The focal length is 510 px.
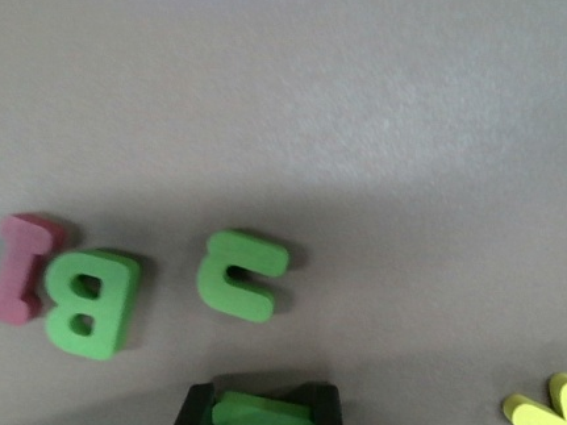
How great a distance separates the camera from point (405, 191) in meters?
0.152

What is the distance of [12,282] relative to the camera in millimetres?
153

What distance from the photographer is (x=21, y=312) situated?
153 millimetres

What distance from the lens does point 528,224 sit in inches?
5.91

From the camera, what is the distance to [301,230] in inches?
6.06

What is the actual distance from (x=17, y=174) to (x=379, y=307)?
118 millimetres

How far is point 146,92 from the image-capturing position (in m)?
0.154

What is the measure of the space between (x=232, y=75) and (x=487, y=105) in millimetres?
76

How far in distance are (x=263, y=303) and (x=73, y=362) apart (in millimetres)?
65

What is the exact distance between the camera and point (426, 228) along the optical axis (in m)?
0.152

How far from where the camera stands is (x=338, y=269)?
0.505ft

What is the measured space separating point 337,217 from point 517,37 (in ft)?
0.244

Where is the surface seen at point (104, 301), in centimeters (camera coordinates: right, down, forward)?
(-5.3, 2.7, 15.1)

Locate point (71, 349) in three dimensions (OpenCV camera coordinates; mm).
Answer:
(-64, 41, 153)

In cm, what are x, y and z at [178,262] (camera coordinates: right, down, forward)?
(-3.2, 1.5, 15.7)

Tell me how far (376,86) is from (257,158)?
4.1 centimetres

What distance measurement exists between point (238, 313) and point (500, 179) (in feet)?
0.286

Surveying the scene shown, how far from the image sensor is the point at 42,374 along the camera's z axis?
0.526 ft
